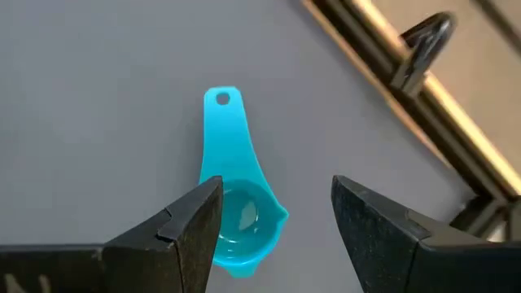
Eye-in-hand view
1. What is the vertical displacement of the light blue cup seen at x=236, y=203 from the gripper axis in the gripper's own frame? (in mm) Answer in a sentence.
In the wrist view, the vertical jog that puts the tool tip in line with the light blue cup seen at x=236, y=203 is 54 mm down.
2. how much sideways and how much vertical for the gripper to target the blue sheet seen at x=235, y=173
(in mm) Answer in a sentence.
This image doesn't seem to have a blue sheet in it.
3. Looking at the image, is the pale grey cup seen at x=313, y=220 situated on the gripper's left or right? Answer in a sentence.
There isn't a pale grey cup in this view.
